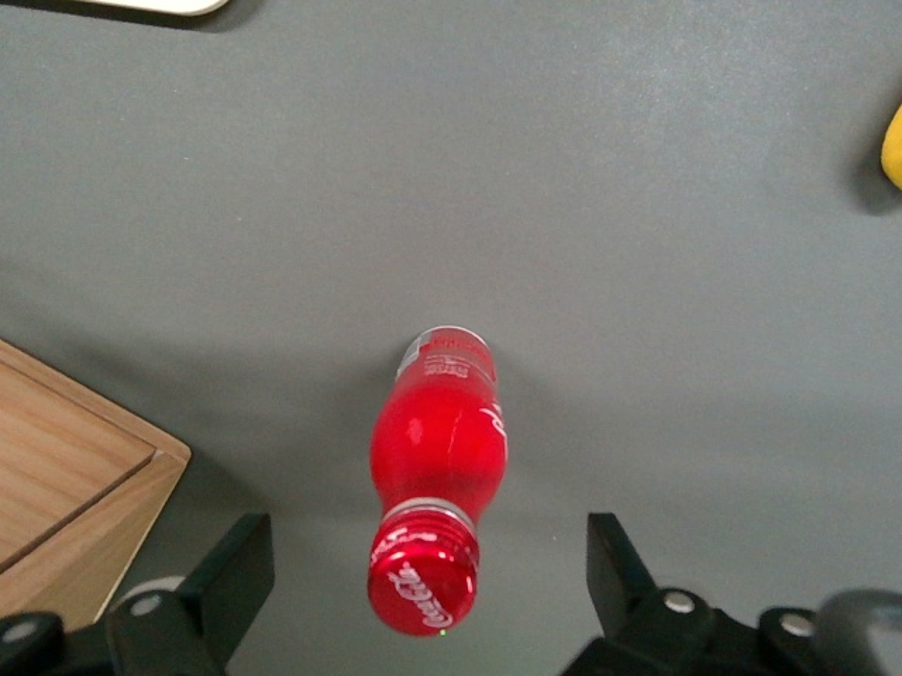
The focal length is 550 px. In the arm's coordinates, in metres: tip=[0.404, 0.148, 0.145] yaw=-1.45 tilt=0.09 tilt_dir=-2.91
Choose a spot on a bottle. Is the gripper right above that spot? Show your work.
Bottle: pixel (440, 440)
Where the gripper would land: (423, 524)
Error right in the image ≈ 0.004 m
Error up in the image ≈ 0.016 m
Image right, in the arm's axes = (cos(yaw), sin(yaw)) = (cos(-1.45), sin(-1.45)) = (0.121, -0.993)
Image up, in the arm's axes = (-sin(yaw), cos(yaw)) = (0.993, 0.121)
Move = error right × image right + error up × image up = 0.004 × (0.121, -0.993) + 0.016 × (0.993, 0.121) = (0.016, -0.002) m
Target = tip + move = (0.404, 0.148) + (0.016, -0.002) = (0.420, 0.146) m
Distance to move = √(0.016² + (-0.002)²) = 0.016 m
Lined up (within 0.02 m)? 0.016 < 0.02, so yes
